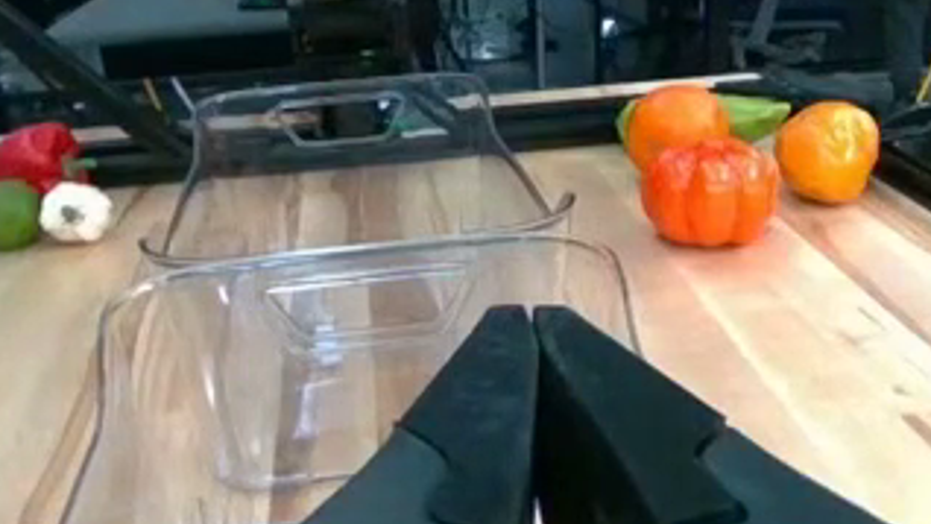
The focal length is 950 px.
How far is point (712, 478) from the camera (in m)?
0.066
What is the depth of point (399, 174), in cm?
72.4
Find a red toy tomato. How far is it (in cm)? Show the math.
Pixel: (712, 182)
Edges: (645, 193), (777, 193)
Size in pixels = 777 − 645 = 132 px
Actual size ≈ 7.9 cm
Distance from the camera = focal length × actual size / size in pixels = 950 × 7.9 / 132 = 56.9 cm
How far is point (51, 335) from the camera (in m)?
0.520
